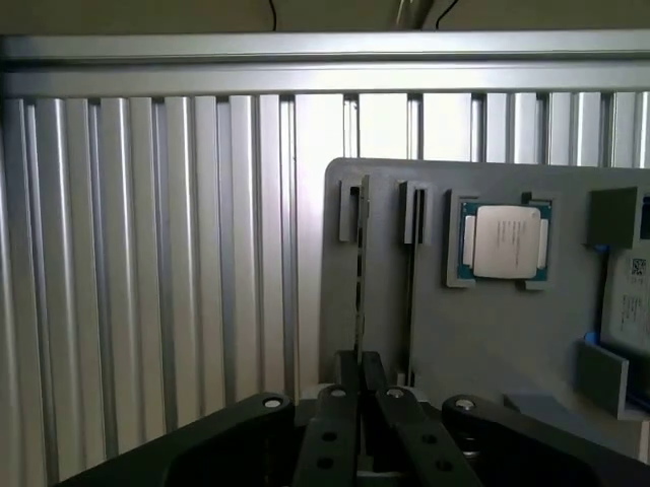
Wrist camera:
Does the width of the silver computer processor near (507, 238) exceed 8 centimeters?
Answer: No
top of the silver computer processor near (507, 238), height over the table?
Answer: Approx. 2.2 centimeters
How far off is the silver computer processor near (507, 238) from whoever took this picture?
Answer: Approx. 22.9 centimeters
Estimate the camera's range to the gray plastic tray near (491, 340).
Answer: Approx. 24.6 centimeters
